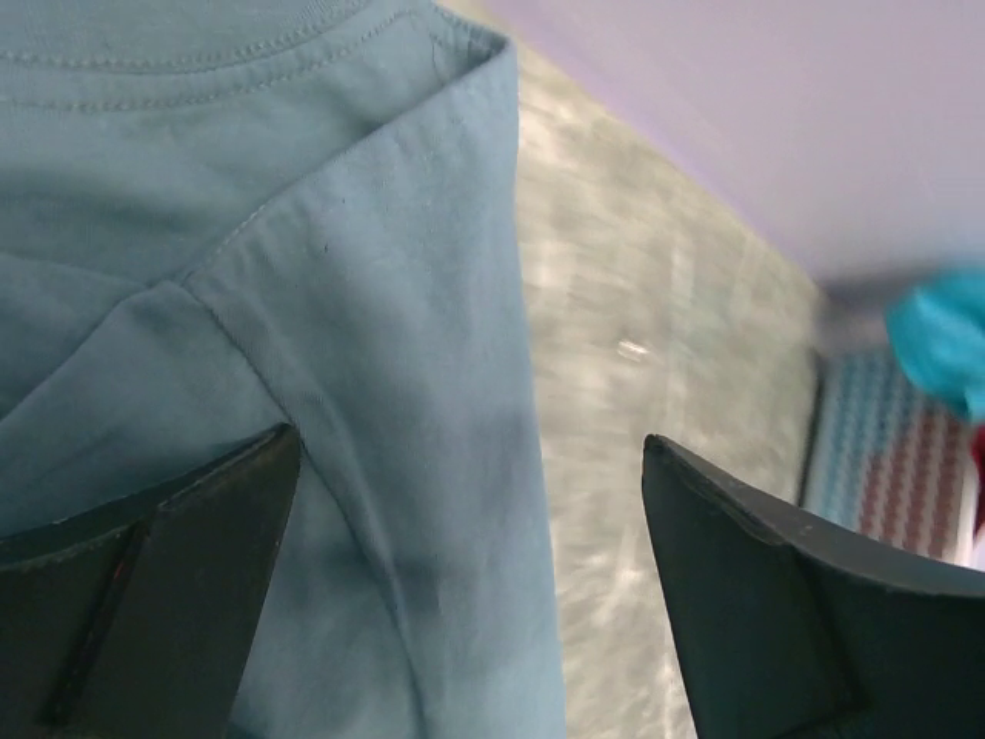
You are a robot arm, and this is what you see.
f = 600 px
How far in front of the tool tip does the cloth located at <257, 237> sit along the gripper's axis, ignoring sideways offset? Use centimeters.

3.6

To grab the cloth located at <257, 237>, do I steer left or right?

left

